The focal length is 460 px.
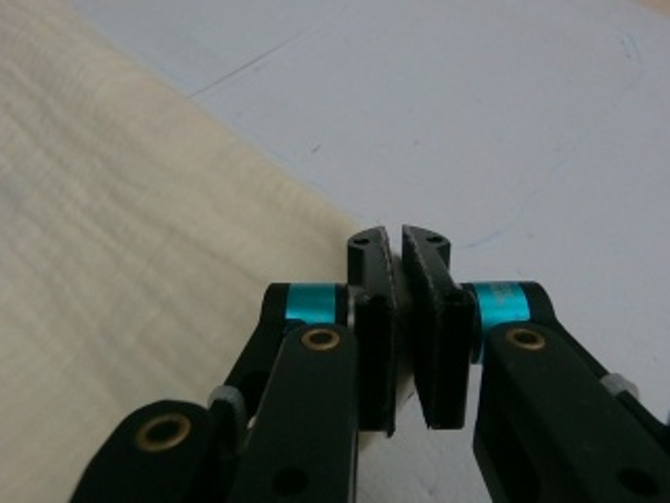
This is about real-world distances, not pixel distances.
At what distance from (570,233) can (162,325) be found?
5.52 inches

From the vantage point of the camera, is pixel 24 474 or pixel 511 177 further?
pixel 511 177

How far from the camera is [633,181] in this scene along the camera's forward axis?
0.558 ft

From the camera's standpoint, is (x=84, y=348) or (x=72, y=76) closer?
(x=84, y=348)

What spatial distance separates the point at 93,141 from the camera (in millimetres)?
183

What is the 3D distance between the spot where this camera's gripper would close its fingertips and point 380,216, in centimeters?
5.4

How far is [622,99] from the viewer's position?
194mm

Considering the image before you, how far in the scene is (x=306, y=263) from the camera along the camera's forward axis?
0.499ft

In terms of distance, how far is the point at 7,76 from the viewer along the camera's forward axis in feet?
0.668

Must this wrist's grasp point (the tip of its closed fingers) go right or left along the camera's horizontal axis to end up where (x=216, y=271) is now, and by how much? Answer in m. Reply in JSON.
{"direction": "left", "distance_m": 0.051}

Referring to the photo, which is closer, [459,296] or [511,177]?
[459,296]

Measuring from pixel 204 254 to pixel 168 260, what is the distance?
12 mm

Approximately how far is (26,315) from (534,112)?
0.666 ft

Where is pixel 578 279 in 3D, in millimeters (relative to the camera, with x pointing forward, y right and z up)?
(148, 81, -9)

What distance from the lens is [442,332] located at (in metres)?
0.076

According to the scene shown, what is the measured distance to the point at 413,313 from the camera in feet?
0.300

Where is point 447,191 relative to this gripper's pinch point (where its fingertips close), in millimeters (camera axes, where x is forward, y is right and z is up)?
(56, 30, 29)

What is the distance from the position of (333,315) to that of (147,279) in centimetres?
9.2

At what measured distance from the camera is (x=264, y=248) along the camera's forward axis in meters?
0.156

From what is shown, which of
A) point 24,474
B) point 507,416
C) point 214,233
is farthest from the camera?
point 214,233

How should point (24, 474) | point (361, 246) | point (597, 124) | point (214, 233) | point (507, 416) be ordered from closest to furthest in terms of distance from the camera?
point (507, 416)
point (361, 246)
point (24, 474)
point (214, 233)
point (597, 124)

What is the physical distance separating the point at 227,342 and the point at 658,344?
0.132m

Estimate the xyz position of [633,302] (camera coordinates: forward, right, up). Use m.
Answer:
(0.144, 0.097, -0.017)

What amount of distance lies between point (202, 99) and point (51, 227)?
0.078 m

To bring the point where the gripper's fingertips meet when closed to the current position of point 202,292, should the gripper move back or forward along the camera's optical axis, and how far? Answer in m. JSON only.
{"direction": "forward", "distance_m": 0.035}

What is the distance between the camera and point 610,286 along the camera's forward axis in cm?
14.7

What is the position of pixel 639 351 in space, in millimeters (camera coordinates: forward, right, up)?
(136, 93, -30)
